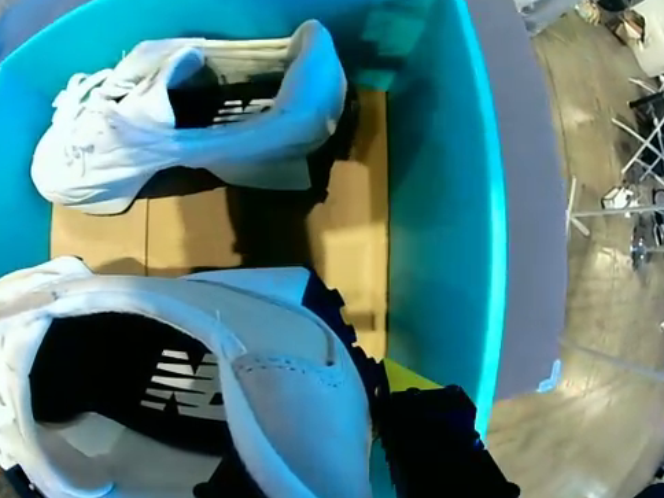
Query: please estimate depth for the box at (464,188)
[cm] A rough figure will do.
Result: Roughly 12 centimetres from the viewpoint.
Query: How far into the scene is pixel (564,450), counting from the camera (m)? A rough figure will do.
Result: About 1.22 metres.
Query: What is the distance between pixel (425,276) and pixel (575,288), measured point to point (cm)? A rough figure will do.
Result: It comes to 164 centimetres.
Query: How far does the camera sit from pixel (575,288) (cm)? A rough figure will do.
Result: About 117 centimetres from the camera.
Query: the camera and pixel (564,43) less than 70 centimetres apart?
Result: no
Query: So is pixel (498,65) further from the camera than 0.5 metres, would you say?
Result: no
